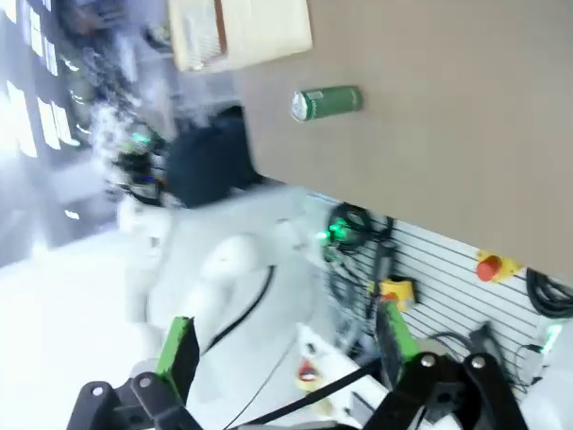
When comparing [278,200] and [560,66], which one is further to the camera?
[278,200]

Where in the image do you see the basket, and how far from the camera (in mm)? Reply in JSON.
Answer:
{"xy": [240, 25], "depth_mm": 570}

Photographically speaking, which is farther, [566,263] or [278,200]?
[278,200]

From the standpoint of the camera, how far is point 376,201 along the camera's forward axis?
26.04 inches

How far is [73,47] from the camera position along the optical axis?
4011 millimetres

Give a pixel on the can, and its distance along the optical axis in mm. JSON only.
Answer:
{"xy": [326, 103], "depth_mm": 560}

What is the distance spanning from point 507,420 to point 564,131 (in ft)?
1.316

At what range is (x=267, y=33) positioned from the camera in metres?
0.607

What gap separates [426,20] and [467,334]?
66.7cm

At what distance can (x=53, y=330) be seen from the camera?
1.605m

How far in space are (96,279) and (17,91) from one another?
11.996 feet

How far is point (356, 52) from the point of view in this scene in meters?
0.574

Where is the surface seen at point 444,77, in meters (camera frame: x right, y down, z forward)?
(0.234, -0.207, 0.439)

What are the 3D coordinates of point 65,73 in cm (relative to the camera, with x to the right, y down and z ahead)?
(-327.8, -212.4, 397.4)

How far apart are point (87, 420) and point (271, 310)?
180.8 cm

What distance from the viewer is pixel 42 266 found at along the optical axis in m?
1.540

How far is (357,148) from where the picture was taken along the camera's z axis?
665 mm

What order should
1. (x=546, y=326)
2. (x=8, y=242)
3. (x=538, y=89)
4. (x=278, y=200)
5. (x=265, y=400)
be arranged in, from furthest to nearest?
(x=8, y=242), (x=278, y=200), (x=265, y=400), (x=546, y=326), (x=538, y=89)

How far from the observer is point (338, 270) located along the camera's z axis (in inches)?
40.17
